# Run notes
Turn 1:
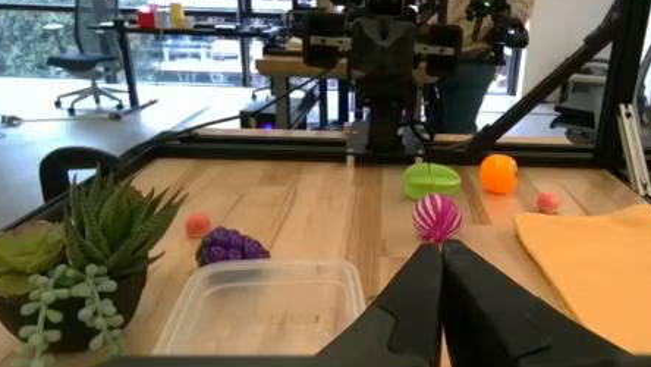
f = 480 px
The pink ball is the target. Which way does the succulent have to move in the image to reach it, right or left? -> right
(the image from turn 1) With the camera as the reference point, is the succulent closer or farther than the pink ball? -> closer
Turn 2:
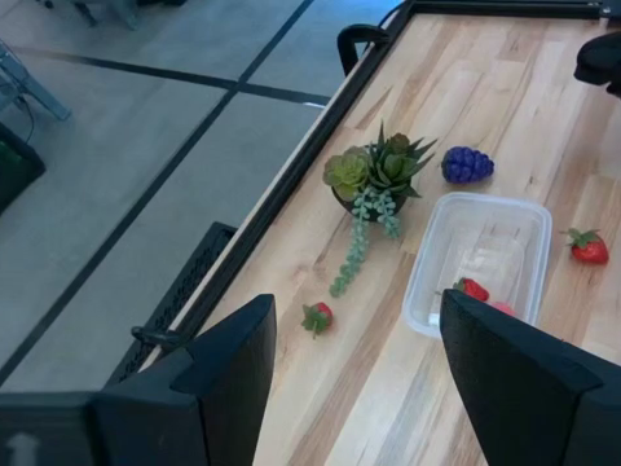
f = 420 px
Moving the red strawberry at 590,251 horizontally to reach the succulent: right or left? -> left
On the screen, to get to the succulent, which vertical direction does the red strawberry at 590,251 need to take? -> up
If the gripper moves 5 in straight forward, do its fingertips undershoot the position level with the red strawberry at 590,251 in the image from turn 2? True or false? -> True
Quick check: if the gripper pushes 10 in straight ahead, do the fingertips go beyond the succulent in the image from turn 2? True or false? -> False
